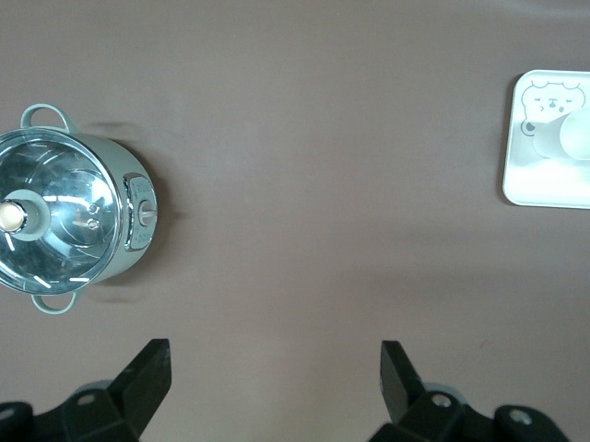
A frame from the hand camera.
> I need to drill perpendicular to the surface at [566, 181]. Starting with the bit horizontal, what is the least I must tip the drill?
89°
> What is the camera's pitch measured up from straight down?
6°
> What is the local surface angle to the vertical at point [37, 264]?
53°
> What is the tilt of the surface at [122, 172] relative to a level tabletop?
82°
